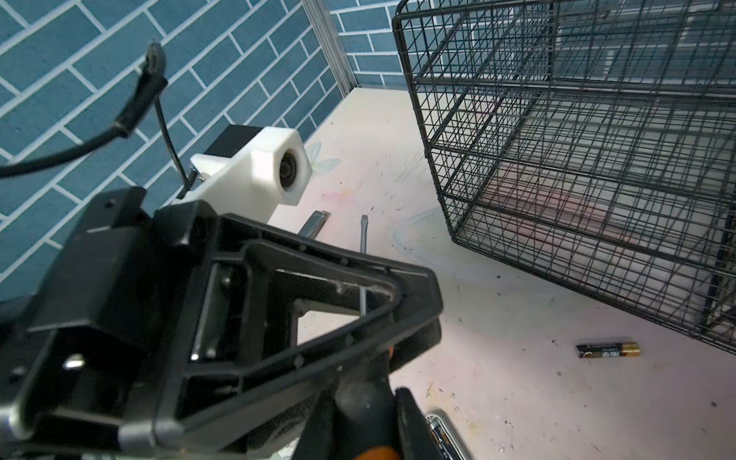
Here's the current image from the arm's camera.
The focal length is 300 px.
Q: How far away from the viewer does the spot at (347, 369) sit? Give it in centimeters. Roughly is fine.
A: 9
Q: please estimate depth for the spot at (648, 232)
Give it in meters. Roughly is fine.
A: 0.31
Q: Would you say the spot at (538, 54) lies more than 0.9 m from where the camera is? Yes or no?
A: No.
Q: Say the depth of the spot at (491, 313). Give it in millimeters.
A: 316
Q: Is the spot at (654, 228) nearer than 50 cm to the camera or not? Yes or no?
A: Yes.
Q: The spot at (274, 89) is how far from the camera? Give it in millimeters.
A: 607
